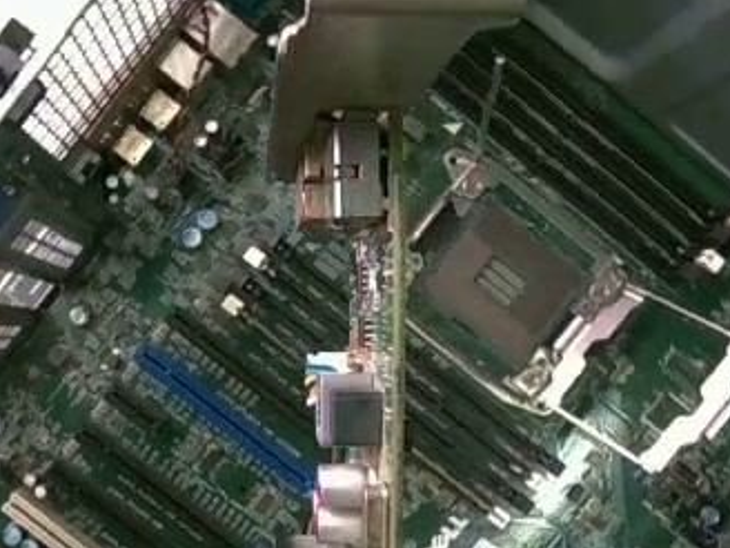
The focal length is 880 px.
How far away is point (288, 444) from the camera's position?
36.2 cm

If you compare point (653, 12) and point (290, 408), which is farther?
point (290, 408)

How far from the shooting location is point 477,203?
14.90 inches

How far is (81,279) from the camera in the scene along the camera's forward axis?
14.17 inches

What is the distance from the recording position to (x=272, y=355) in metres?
0.365

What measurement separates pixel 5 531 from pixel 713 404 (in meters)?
0.282

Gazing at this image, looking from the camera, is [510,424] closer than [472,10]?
No

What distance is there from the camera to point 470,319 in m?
0.374

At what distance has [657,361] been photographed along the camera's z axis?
0.384 metres

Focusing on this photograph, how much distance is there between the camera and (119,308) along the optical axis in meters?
0.360

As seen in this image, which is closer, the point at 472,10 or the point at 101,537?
the point at 472,10

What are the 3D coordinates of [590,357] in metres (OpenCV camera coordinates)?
(0.094, 0.036, 0.377)

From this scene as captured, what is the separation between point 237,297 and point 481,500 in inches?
5.27

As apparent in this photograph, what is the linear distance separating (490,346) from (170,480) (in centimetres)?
14.6

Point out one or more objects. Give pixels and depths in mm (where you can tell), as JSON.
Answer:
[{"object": "gpu", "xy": [375, 38]}, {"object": "motherboard", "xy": [121, 344], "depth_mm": 359}]

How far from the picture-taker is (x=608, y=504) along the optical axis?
0.377m

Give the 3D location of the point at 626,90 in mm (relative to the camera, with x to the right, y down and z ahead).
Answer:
(107, -74, 386)

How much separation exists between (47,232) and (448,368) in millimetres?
172
